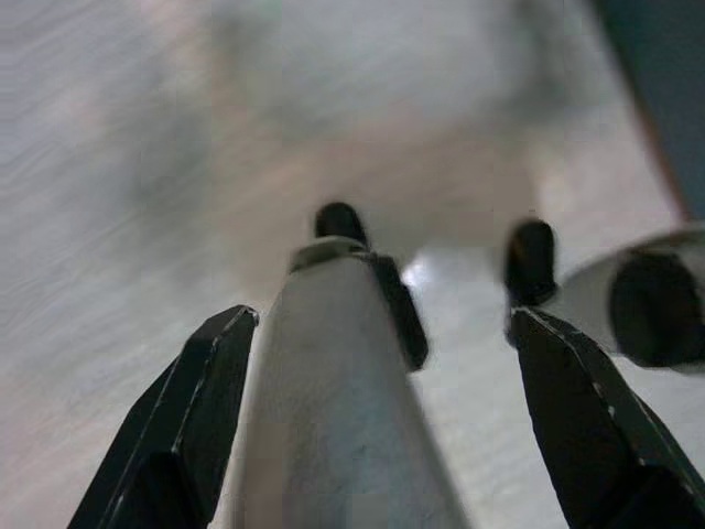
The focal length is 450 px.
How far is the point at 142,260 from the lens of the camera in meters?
0.56

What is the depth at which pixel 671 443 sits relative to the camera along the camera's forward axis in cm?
6.8

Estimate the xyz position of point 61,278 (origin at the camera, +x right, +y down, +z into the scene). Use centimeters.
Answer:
(-36.6, 1.8, 55.7)

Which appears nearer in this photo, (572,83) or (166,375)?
(166,375)

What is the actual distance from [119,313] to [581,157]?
25.11 inches

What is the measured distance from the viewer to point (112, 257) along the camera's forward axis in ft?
1.84

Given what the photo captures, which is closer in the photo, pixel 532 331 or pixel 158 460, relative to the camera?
pixel 158 460

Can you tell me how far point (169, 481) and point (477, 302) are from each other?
0.58 m

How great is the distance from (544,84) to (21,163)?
65.8 cm

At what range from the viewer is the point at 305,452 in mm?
118

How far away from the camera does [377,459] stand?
115 millimetres

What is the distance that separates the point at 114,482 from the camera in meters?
0.06

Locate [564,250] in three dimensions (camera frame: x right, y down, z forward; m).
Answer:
(0.286, -0.017, 0.609)

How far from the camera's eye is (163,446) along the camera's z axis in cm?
6.7

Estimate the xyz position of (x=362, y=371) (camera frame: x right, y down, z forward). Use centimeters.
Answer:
(0.3, 3.5, 14.3)

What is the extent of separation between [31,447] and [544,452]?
70.2cm

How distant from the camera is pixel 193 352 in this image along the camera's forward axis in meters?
0.08

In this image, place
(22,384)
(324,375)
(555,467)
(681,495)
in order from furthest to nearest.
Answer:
(22,384), (324,375), (555,467), (681,495)

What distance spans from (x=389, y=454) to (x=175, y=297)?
0.52 meters

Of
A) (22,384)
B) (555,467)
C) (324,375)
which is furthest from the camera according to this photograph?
(22,384)

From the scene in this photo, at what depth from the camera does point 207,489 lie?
0.08 m

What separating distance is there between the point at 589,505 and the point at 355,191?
524mm

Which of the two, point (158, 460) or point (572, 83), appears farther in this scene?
point (572, 83)
